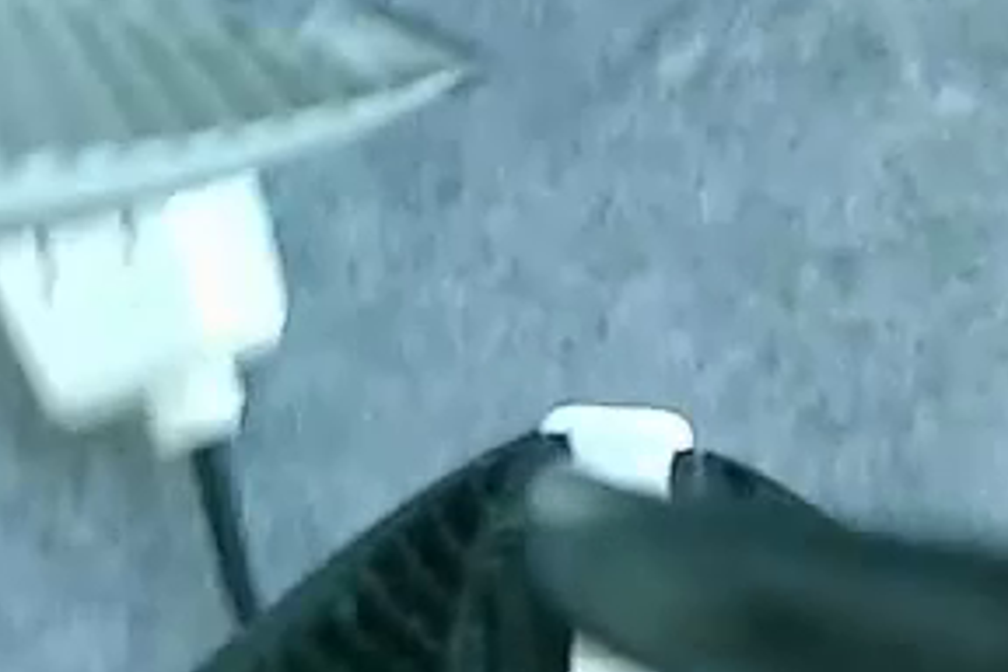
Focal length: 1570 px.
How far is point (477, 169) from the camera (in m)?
0.212
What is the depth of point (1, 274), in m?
0.196
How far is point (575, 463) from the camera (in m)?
0.124
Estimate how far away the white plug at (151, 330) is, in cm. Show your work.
True size ≈ 3.2 cm
Endpoints: (23, 363), (284, 297)
Apparent size = √((284 − 23)² + (363 − 297)²) = 269 px
Depth = focal length × true size / apparent size = 1570 × 3.2 / 269 = 18.7 cm
